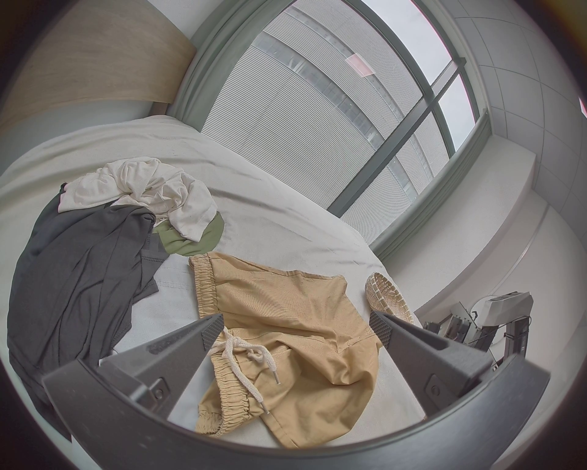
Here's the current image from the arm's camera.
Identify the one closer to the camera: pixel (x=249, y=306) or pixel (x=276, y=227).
Pixel (x=249, y=306)
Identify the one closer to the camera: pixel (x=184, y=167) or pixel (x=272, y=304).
Pixel (x=272, y=304)
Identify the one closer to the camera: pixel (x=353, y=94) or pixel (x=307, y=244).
Pixel (x=307, y=244)
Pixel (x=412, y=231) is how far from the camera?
168.9 centimetres
